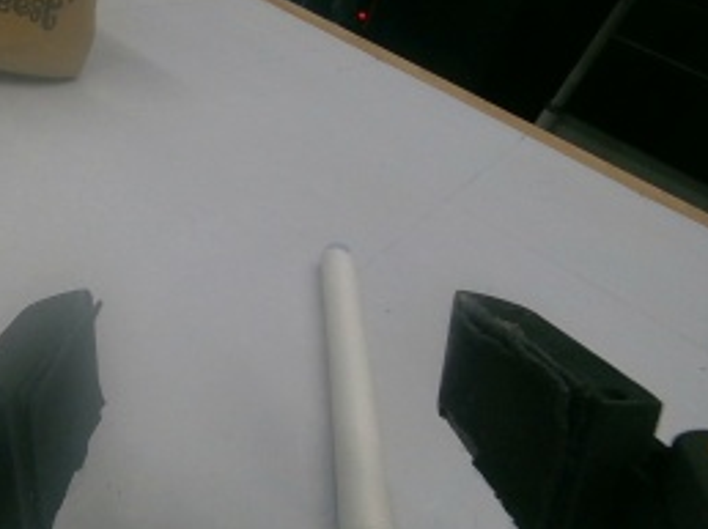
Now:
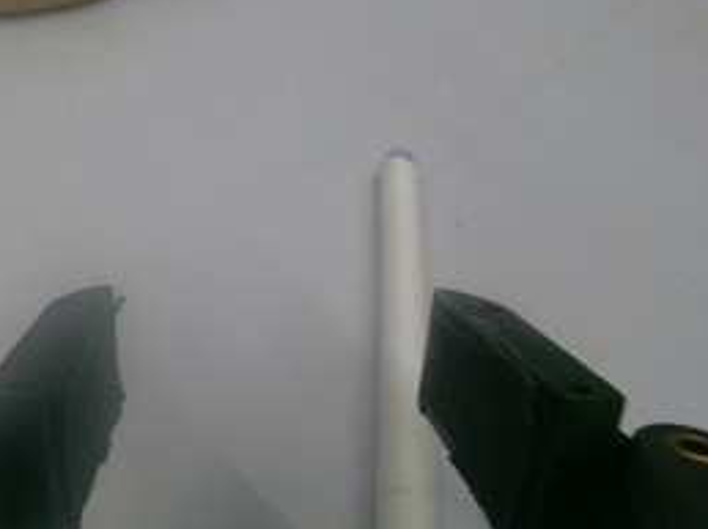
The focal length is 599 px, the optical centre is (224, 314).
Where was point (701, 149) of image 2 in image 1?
[562, 275]
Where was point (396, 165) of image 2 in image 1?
[336, 255]
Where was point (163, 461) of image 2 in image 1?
[139, 500]
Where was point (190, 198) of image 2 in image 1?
[156, 262]
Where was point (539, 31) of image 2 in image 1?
[436, 169]
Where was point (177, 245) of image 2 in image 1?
[145, 302]
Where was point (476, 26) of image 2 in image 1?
[388, 157]
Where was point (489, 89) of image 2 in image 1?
[403, 207]
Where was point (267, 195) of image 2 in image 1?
[226, 268]
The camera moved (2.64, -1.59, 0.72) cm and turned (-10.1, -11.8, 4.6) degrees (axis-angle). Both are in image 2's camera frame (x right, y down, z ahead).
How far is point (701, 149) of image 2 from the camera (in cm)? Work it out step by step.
In image 1: (562, 275)
Lens distortion: small
Corrected for the turn = (562, 275) rotated by (10.1, 11.8, -4.6) degrees = (756, 113)
Shift in x = 756 − 701 = 55 px
Pixels from centre = 756 − 224 = 532 px
Depth = (focal length × move right − pixels from centre × move ahead) ÷ shift = (599 × 2.64 − 532 × 0.72) ÷ 55 = (1581.36 − 383.04) ÷ 55 = 1198.32 ÷ 55 = 21.8 cm
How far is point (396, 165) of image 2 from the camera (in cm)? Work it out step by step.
In image 1: (336, 255)
Lens distortion: small
Corrected for the turn = (336, 255) rotated by (10.1, 11.8, -4.6) degrees = (467, 122)
Shift in x = 467 − 396 = 71 px
Pixels from centre = 467 − 224 = 243 px
Depth = (focal length × move right − pixels from centre × move ahead) ÷ shift = (599 × 2.64 − 243 × 0.72) ÷ 71 = (1581.36 − 174.96) ÷ 71 = 1406.4 ÷ 71 = 19.8 cm
